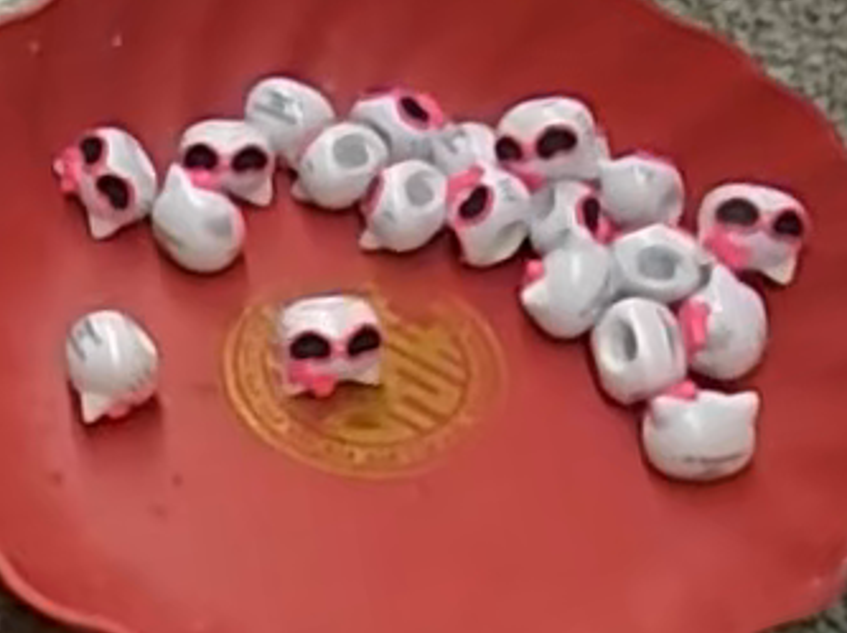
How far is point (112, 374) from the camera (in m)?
0.38
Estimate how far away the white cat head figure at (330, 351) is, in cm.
39.4
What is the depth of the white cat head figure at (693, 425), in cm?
37.9
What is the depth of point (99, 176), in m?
0.42
